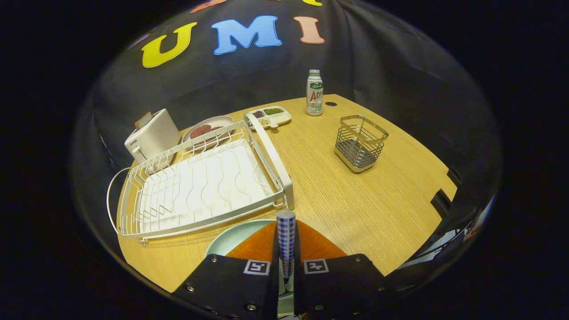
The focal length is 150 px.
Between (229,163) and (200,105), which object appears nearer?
(229,163)

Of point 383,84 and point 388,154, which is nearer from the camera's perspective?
point 388,154

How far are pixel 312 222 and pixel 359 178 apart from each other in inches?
5.79

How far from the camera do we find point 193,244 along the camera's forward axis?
0.633 feet

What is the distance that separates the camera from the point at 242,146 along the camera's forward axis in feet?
1.219

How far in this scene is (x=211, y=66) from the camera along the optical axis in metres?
0.456

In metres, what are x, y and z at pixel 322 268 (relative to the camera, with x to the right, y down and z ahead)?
(0.019, 0.064, 0.059)

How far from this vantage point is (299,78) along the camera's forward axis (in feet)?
2.242

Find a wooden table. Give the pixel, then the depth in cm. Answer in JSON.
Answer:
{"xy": [338, 186], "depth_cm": 26.9}

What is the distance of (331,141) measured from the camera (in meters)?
0.388

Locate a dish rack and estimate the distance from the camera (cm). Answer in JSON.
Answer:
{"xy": [200, 186], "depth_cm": 29.0}

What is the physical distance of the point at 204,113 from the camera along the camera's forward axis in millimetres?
614

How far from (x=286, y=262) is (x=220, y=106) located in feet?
2.543

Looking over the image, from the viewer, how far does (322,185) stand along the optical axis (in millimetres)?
277

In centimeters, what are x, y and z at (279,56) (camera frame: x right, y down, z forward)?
(-4.6, -65.4, 54.9)

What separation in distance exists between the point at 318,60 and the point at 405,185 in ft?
2.808

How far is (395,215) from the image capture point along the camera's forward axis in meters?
0.199

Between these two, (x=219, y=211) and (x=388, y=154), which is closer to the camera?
(x=219, y=211)

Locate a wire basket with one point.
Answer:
[359,143]

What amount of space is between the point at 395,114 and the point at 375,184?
759 mm
